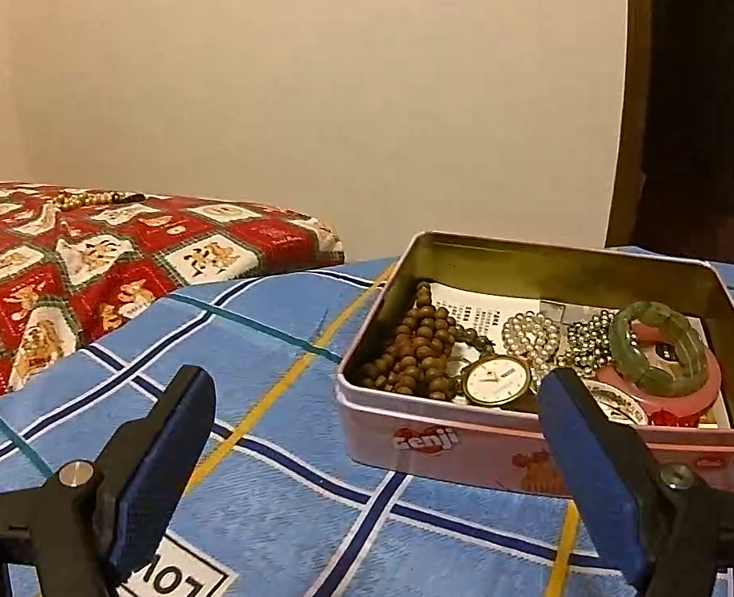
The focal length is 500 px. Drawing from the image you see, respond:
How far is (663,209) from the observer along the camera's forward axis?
7.827ft

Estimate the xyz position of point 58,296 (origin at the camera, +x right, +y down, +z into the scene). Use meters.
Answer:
(-0.237, 0.004, 0.329)

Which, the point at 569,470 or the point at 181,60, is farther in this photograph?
the point at 181,60

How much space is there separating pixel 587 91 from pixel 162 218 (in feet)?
3.40

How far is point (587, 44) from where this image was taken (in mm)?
1001

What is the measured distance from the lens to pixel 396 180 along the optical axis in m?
1.34

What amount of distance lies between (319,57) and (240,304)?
1.13 meters

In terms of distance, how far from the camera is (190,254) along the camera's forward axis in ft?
1.40

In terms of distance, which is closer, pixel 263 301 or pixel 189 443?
pixel 189 443

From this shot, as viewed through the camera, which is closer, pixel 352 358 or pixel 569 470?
pixel 569 470

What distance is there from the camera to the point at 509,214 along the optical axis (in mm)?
1283

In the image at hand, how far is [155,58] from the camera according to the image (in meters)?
1.38

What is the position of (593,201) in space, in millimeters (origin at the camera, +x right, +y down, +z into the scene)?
(597, -245, 1190)

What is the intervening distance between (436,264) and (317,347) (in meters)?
0.10

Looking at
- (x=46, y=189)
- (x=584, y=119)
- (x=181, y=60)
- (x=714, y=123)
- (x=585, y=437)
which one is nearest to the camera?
(x=585, y=437)

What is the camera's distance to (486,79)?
1.13m

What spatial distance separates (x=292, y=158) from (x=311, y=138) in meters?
0.09

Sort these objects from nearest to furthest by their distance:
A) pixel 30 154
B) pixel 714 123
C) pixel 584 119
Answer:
pixel 584 119
pixel 30 154
pixel 714 123

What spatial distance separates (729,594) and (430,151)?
49.15 inches

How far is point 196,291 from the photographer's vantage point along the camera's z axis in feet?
1.07

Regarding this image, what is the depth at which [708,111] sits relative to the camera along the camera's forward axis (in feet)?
6.98

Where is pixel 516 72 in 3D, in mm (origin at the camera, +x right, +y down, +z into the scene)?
(372, -550, 1094)

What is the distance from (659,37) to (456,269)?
2.63 metres
